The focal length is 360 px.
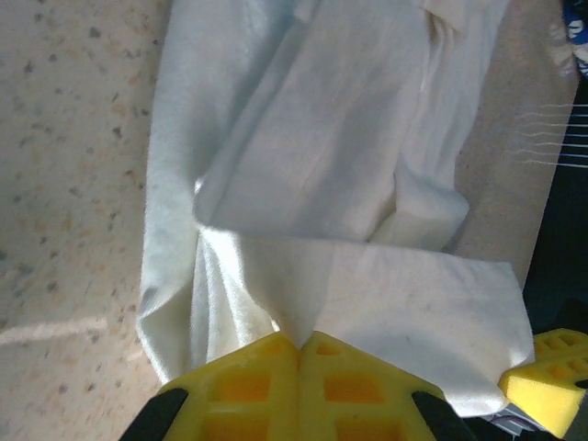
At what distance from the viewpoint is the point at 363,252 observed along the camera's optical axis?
0.158 m

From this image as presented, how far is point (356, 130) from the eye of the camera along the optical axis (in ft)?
0.546

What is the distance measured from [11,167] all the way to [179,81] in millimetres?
51

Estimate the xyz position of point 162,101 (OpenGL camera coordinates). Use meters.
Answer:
(-0.041, 0.036, -0.109)

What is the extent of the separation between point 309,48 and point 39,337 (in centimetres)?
13.5

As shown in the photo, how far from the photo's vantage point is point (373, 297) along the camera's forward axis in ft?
0.539

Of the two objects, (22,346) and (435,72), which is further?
(435,72)

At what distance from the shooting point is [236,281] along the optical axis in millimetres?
110

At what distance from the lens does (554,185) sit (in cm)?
66.3

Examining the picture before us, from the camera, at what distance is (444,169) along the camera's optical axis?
25.0 centimetres

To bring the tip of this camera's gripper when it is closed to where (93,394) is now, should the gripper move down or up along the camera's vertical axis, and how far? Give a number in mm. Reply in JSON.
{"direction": "down", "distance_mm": 23}

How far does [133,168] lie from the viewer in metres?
0.110

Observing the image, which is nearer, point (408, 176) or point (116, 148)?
point (116, 148)

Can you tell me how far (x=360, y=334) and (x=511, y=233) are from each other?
0.429 meters

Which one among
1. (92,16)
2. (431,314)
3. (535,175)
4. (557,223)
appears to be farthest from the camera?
(557,223)

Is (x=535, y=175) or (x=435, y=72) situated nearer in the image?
(x=435, y=72)

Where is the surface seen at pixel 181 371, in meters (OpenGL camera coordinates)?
(-0.040, -0.053, -0.125)

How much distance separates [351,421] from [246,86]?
110mm

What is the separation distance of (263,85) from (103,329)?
0.325ft

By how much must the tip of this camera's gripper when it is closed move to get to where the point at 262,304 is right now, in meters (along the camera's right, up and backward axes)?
(-0.011, 0.010, -0.011)

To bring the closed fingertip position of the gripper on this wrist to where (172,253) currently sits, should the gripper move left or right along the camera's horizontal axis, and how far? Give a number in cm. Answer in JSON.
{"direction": "left", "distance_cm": 4.2}

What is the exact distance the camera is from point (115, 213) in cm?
10.8

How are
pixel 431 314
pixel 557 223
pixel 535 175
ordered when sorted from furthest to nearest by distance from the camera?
pixel 557 223, pixel 535 175, pixel 431 314

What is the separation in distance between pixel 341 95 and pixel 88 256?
0.117 meters

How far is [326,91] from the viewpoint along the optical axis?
15.0 cm

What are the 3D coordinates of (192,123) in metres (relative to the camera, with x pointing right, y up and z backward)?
(-0.033, 0.031, -0.115)

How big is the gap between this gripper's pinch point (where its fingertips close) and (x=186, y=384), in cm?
3.5
